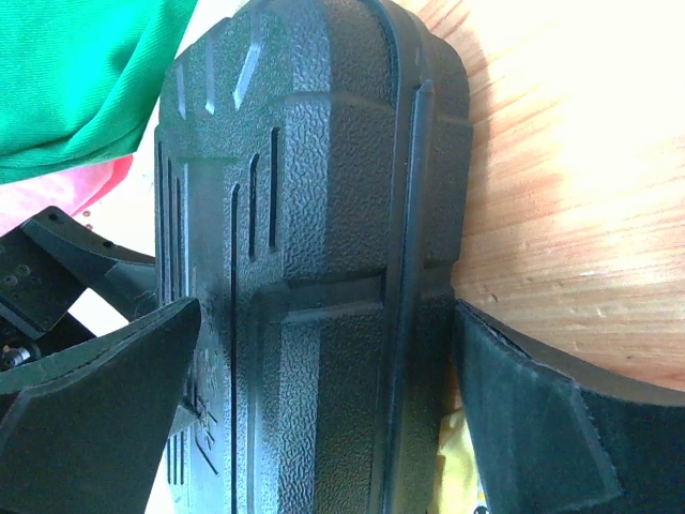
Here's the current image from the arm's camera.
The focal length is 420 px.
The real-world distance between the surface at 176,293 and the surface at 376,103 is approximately 12.6 centimeters.
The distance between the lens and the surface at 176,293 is 18.3 centimeters.
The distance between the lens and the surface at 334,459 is 11.4 centimeters.
